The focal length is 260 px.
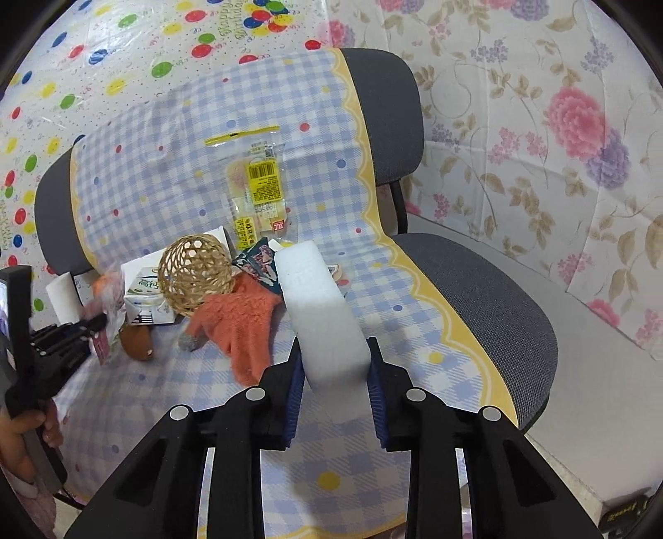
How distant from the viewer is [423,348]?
21.1cm

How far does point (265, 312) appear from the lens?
229 mm

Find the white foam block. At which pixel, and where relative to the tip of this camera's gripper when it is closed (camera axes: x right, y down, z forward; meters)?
[321,314], offset (-0.007, -0.021, -0.007)

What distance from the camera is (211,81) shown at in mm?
296

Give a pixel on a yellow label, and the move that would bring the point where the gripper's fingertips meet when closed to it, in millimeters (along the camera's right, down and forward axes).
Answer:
(259, 186), offset (-119, -187, 242)

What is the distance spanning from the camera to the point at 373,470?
138 millimetres

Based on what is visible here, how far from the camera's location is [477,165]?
0.382 meters

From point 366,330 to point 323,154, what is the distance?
0.915 feet

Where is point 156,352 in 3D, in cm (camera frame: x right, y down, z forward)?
(-20.4, 8.1, 23.3)

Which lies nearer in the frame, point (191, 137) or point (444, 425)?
point (444, 425)

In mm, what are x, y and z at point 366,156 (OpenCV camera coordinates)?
(52, -203, 374)

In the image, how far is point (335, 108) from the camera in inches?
13.30

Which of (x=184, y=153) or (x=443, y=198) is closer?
(x=184, y=153)

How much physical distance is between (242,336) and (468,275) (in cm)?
26.1

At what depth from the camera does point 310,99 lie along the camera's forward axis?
33.0 centimetres

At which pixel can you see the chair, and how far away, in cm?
[476,299], 24.6 cm

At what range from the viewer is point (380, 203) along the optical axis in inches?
17.95

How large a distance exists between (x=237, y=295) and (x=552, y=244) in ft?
1.528

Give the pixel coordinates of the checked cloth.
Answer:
[290,477]

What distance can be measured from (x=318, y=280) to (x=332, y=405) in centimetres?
6.7

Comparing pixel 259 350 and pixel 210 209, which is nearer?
pixel 259 350
